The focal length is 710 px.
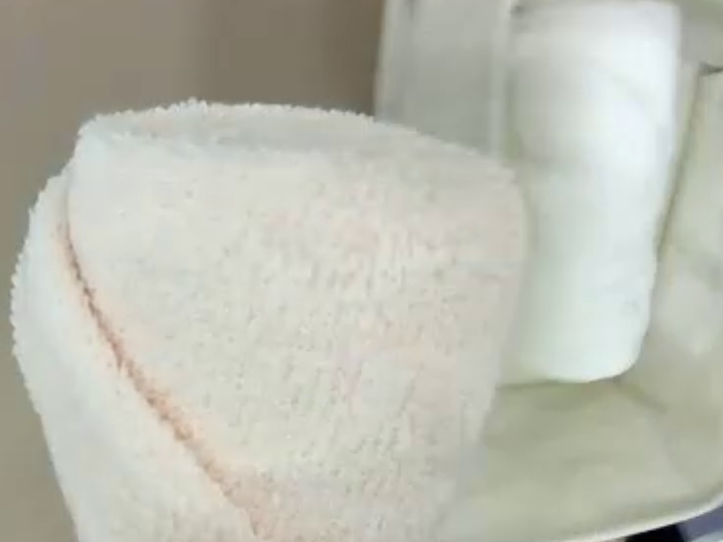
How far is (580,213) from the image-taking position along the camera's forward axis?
0.321 m

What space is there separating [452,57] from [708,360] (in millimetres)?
272

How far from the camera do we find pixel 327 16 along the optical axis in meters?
0.328

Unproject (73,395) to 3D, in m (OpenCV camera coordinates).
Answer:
(-0.036, 0.015, 0.083)

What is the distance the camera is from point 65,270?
0.085 meters

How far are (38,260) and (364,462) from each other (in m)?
0.049

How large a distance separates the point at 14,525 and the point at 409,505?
0.405 meters

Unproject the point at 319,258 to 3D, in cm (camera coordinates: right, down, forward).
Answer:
(-0.5, -0.1, 8.2)

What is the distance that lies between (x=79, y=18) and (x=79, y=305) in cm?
26.0

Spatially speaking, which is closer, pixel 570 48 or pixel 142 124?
pixel 142 124

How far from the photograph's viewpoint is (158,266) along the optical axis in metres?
0.083

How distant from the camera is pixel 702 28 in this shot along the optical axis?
350 mm

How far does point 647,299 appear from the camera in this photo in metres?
0.368

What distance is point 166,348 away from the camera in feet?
0.270

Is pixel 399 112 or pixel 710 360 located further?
pixel 710 360

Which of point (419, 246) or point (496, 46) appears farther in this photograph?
point (496, 46)

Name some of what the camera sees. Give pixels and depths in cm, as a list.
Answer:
- white towel [596, 173]: 31.0 cm

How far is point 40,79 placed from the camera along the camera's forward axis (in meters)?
0.301
